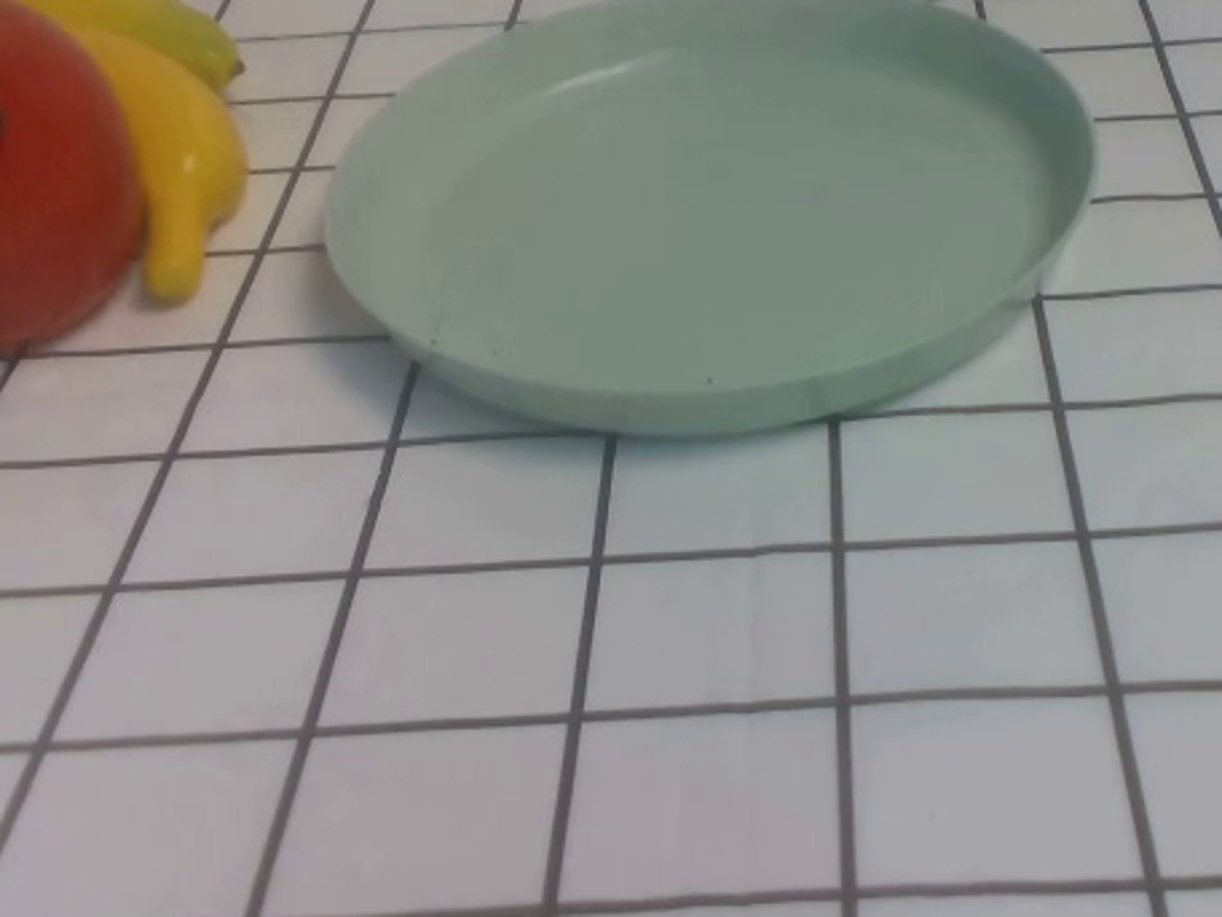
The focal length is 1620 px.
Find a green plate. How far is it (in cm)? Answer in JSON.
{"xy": [700, 202], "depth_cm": 41.5}
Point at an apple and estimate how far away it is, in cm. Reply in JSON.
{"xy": [46, 175], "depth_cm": 35.3}
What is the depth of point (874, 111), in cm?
44.5
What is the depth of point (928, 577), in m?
0.314
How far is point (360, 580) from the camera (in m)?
0.320
